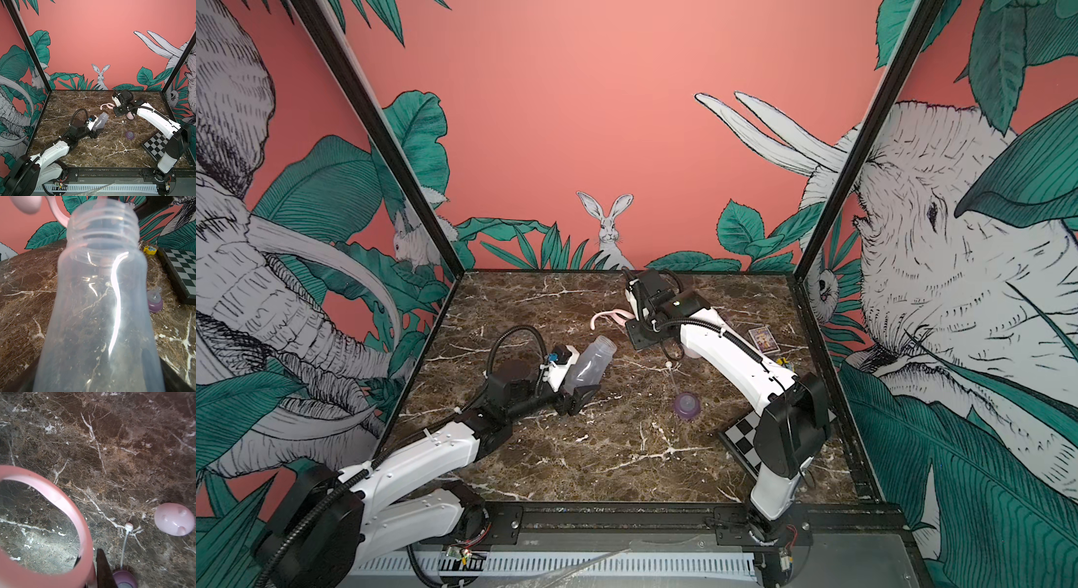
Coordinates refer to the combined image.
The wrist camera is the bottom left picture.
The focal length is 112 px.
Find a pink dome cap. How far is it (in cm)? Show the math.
Position in the image: (174, 518)
Endpoints: (169, 534), (179, 504)
Apparent span = √((179 − 169)² + (534 − 504)²) = 32 px
Real span ≈ 6.3 cm
Depth = focal length × real span / apparent span = 112 × 6.3 / 32 = 22.1 cm
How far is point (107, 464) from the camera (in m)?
0.29
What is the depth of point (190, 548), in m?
0.26
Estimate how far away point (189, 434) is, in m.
0.28
